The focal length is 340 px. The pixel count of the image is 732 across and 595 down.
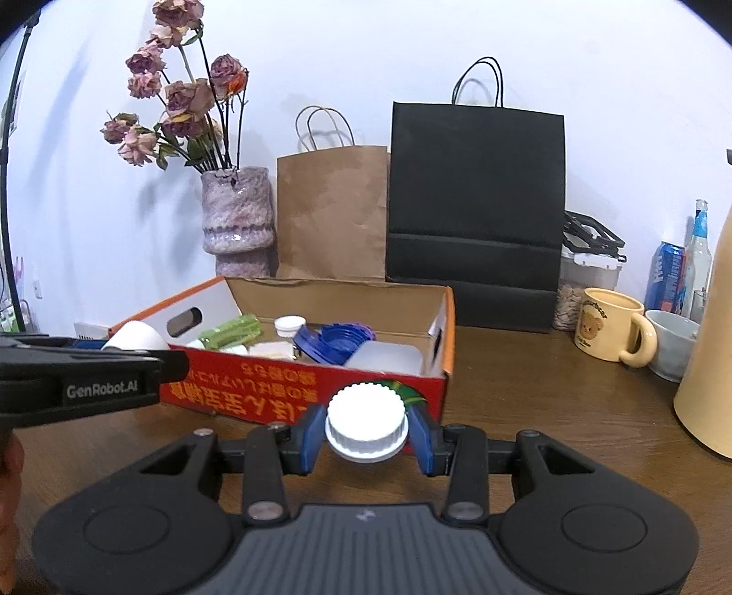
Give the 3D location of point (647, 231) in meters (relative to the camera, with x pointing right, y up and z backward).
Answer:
(0.523, 0.184, -0.455)

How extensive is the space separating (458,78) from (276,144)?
35.8 centimetres

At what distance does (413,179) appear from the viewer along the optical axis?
440 millimetres

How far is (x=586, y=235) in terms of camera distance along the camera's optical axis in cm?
39.2

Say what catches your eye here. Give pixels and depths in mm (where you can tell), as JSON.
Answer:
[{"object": "white ribbed cap", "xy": [366, 424], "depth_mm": 137}, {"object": "yellow bear mug", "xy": [609, 325], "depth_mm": 357}, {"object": "cream thermos jug", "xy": [709, 357]}]

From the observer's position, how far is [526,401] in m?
0.302

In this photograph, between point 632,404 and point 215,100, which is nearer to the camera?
point 632,404

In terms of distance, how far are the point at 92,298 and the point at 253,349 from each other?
3.269 feet

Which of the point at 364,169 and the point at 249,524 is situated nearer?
the point at 249,524

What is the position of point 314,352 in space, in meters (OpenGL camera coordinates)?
(-0.049, -0.020, -0.310)

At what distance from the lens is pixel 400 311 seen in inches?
17.17

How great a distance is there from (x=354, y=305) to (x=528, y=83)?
0.488 meters

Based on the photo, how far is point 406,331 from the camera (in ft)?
1.456

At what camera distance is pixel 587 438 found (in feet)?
0.790

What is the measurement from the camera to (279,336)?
17.38 inches

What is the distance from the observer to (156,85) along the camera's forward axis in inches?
16.42

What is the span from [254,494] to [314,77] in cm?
67.0

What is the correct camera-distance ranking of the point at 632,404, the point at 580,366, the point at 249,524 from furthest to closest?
the point at 580,366 → the point at 632,404 → the point at 249,524
